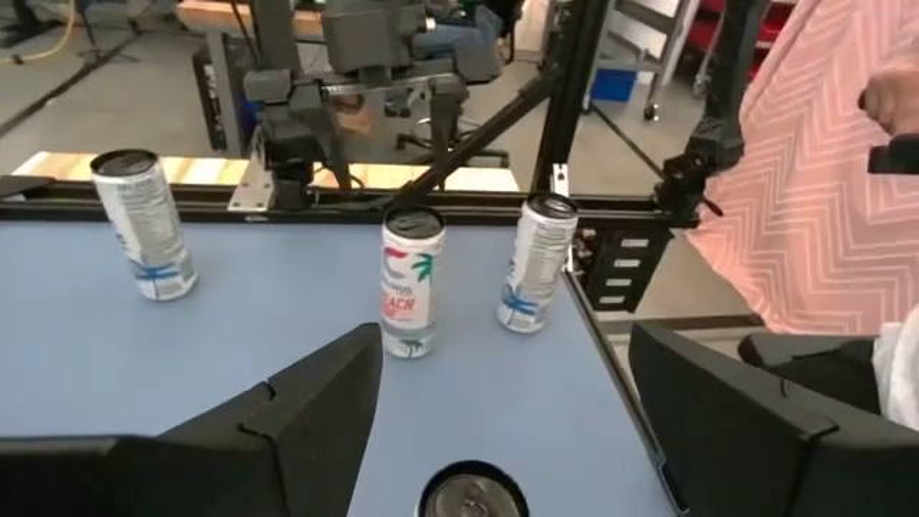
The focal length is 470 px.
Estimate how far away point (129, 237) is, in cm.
46.7
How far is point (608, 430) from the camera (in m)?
0.469
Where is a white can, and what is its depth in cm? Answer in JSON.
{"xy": [412, 223], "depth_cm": 42.1}
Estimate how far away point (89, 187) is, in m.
0.632
